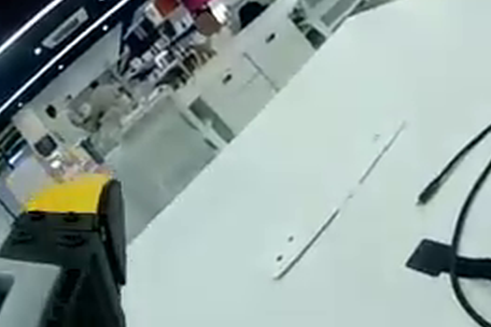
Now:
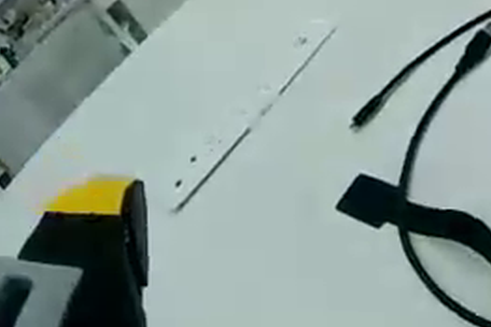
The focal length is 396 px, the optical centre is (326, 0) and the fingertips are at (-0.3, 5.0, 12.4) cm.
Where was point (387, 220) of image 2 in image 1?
[442, 270]
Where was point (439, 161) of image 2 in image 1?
[481, 224]
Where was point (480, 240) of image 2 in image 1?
out of view
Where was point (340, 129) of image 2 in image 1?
[408, 207]
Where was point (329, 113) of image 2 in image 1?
[399, 195]
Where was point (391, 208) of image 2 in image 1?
[445, 262]
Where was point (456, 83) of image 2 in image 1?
out of view
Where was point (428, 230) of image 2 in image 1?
[473, 274]
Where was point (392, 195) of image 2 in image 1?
[447, 252]
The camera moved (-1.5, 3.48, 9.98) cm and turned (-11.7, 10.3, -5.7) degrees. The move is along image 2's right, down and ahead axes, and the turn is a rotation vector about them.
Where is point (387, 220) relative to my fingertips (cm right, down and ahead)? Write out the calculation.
In image 1: (442, 270)
Lens distortion: too large to triangulate
Estimated depth ≈ 23.7 cm
Right of the camera ≈ 4.1 cm
Down from the camera ≈ 15.0 cm
From the fingertips = (right, down, depth) - fingertips = (4.1, 15.0, 23.7) - (-0.3, 5.0, 12.4) = (4.4, 10.0, 11.3) cm
Would closing now pinch that exact spot? no
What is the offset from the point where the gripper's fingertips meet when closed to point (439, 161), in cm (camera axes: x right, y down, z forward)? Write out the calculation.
In image 1: (481, 224)
Lens distortion: too large to triangulate
Estimated depth ≈ 25.7 cm
Right of the camera ≈ 8.1 cm
Down from the camera ≈ 11.5 cm
From the fingertips = (right, down, depth) - fingertips = (8.1, 11.5, 25.7) - (-0.3, 5.0, 12.4) = (8.4, 6.5, 13.3) cm
Would closing now pinch that exact spot? no
